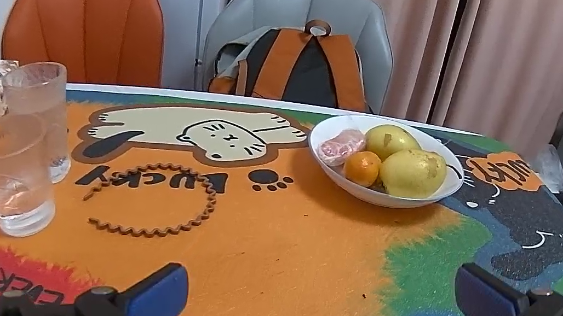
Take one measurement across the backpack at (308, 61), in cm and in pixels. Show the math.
Real span ~ 33.6 cm
Edge pixels: (221, 50), (360, 68)
Apparent span = sqrt((360 - 221)**2 + (68 - 50)**2) = 140 px
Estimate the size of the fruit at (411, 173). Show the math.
Real span ~ 7.8 cm
Edge pixels: (379, 173), (446, 173)
Apparent span = 446 - 379 = 67 px
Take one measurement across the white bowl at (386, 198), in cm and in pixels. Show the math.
Real span ~ 19.9 cm
Edge pixels: (311, 130), (454, 192)
Apparent span = sqrt((454 - 311)**2 + (192 - 130)**2) = 156 px
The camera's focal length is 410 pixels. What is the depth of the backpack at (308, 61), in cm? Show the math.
Distance from the camera = focal length * real span / apparent span = 410 * 33.6 / 140 = 98.4 cm
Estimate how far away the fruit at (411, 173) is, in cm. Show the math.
Distance from the camera = focal length * real span / apparent span = 410 * 7.8 / 67 = 47.7 cm
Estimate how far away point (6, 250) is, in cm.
29.9
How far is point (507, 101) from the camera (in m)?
1.912
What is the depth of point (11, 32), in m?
0.792
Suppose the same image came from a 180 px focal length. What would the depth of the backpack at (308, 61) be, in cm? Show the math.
Distance from the camera = focal length * real span / apparent span = 180 * 33.6 / 140 = 43.2 cm
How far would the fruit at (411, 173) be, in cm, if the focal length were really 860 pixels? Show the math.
Distance from the camera = focal length * real span / apparent span = 860 * 7.8 / 67 = 100.1 cm
